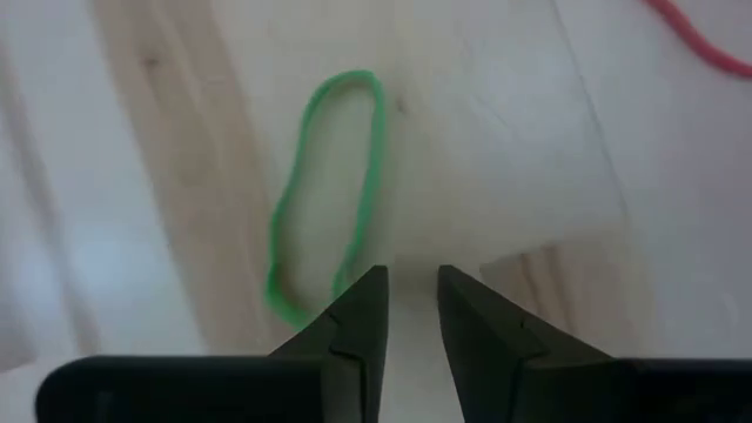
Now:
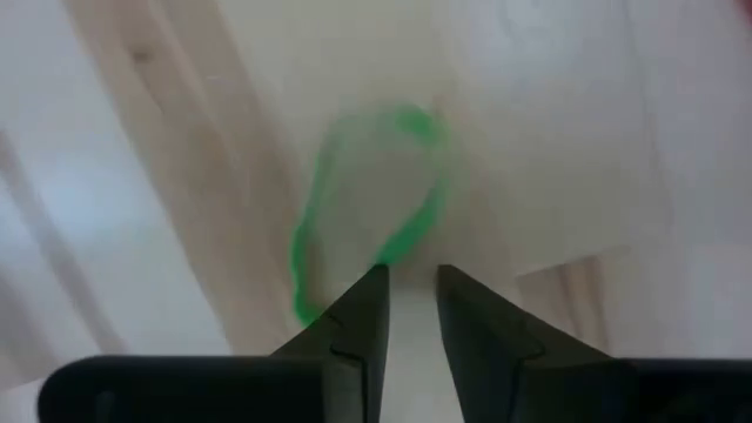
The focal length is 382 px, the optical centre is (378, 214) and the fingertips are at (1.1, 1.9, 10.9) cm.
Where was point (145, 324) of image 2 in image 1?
[125, 319]
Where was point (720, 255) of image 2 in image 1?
[676, 246]
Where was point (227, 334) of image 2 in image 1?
[200, 328]
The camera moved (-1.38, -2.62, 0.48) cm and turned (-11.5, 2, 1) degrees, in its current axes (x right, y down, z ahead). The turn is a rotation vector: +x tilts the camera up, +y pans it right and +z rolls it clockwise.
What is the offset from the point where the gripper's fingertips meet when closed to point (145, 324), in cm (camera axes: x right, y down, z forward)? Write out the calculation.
In image 1: (125, 319)
Lens distortion: small
Corrected for the turn = (125, 319) rotated by (11.5, -2, -1) degrees = (116, 246)
Parallax in y = 246 - 324 = -78 px
Pixels from centre = 246 - 214 = 32 px
Depth = (focal length * move down - pixels from centre * move ahead) / parallax = (382 * (-2.62) - 32 * 0.48) / (-78) = (-1000.84 - 15.36) / (-78) = -1016.2 / (-78) = 13.0 cm
Right of the camera = (x - centre x) * depth / focal length = (145 - 378) * 13.0 / 382 = -7.9 cm
Down from the camera = (y - centre y) * depth / focal length = (324 - 214) * 13.0 / 382 = 3.7 cm
Offset = (right, down, depth) - fingertips = (-7.9, 3.7, 13.0) - (1.1, 1.9, 10.9) = (-9.0, 1.8, 2.1) cm
Between the fingers? no
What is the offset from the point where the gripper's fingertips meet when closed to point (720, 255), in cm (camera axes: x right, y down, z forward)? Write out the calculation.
In image 1: (676, 246)
Lens distortion: small
Corrected for the turn = (676, 246) rotated by (11.5, -2, -1) degrees = (656, 164)
Parallax in y = 164 - 255 = -91 px
Pixels from centre = 164 - 214 = -50 px
Depth = (focal length * move down - pixels from centre * move ahead) / parallax = (382 * (-2.62) - (-50) * 0.48) / (-91) = (-1000.84 - (-24)) / (-91) = -976.84 / (-91) = 10.7 cm
Right of the camera = (x - centre x) * depth / focal length = (720 - 378) * 10.7 / 382 = 9.6 cm
Down from the camera = (y - centre y) * depth / focal length = (255 - 214) * 10.7 / 382 = 1.1 cm
Offset = (right, down, depth) - fingertips = (9.6, 1.1, 10.7) - (1.1, 1.9, 10.9) = (8.5, -0.8, -0.2) cm
Between the fingers? no
